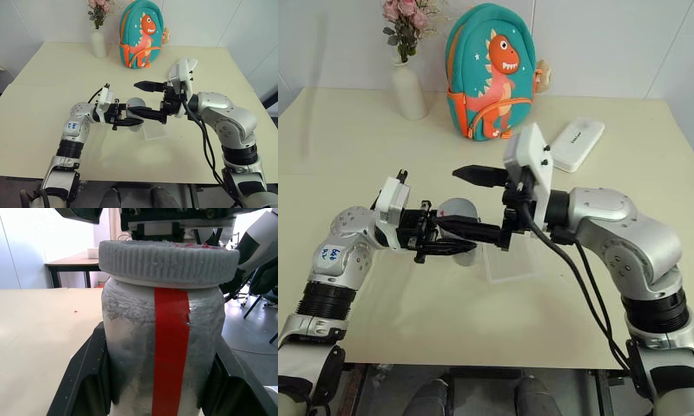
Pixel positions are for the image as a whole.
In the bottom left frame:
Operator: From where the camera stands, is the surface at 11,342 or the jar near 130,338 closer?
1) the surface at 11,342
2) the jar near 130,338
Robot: 2
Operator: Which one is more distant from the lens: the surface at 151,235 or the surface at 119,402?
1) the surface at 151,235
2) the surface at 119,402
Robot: 1
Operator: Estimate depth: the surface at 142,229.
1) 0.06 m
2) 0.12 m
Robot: 2
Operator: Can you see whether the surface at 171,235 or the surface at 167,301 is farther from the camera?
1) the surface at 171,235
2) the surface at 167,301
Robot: 1
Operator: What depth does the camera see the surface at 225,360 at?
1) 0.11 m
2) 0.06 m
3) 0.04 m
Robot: 2
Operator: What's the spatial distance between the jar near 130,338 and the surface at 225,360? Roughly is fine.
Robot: 0.04 m
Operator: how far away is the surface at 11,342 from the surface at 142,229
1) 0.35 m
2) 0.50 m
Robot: 1
